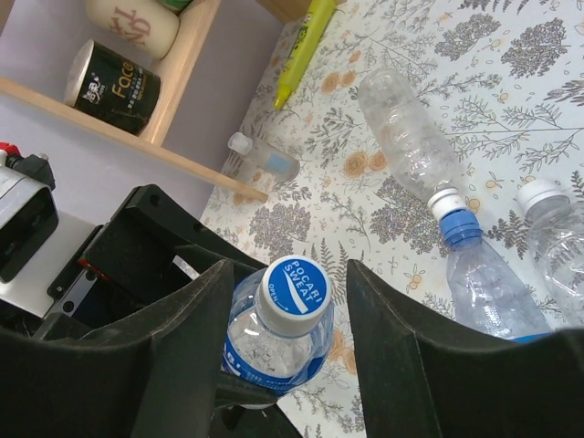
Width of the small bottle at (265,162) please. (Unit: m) 0.037
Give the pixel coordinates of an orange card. no orange card visible
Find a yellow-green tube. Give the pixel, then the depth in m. (306,36), 0.634 metres
